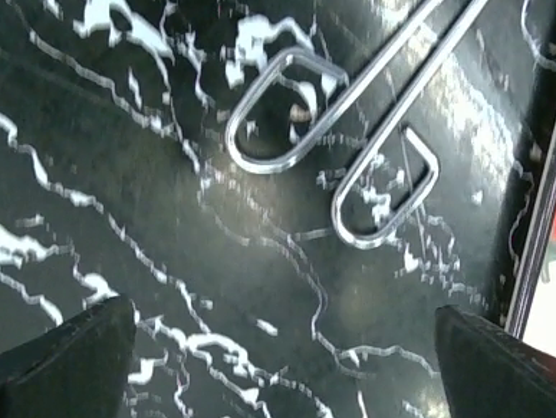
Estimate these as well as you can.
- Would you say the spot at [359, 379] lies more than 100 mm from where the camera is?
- yes
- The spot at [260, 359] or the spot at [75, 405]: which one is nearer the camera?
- the spot at [75, 405]
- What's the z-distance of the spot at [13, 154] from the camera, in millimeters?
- 213 mm
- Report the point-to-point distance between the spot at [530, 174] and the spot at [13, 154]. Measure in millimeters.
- 196 mm
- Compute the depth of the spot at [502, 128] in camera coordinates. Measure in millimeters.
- 206 mm
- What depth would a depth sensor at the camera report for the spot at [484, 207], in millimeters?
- 218 mm
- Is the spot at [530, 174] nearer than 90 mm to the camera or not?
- no
